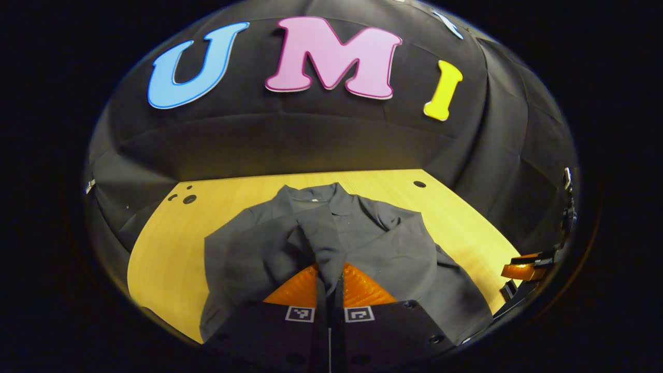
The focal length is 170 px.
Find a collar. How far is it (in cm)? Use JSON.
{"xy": [332, 193], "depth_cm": 49.2}
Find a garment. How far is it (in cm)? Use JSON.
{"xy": [387, 242], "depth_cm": 30.9}
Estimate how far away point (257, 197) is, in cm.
46.0
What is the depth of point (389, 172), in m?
0.646
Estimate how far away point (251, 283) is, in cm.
19.5
